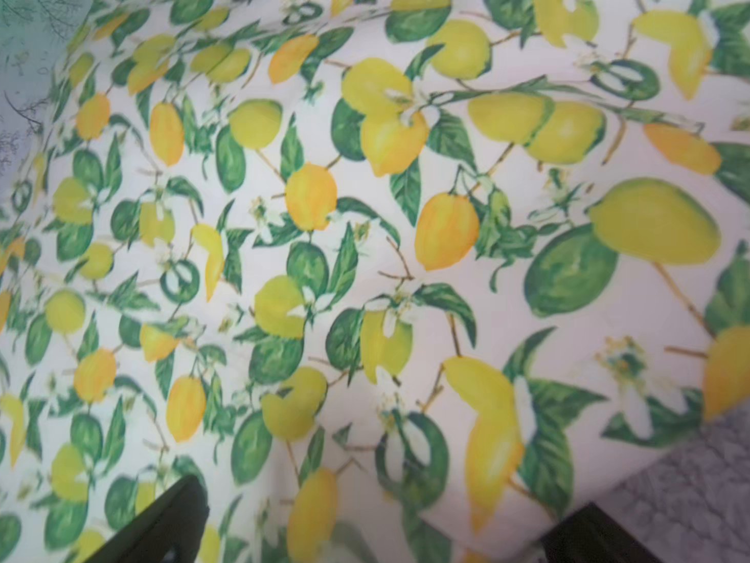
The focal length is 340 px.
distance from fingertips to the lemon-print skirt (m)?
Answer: 0.066 m
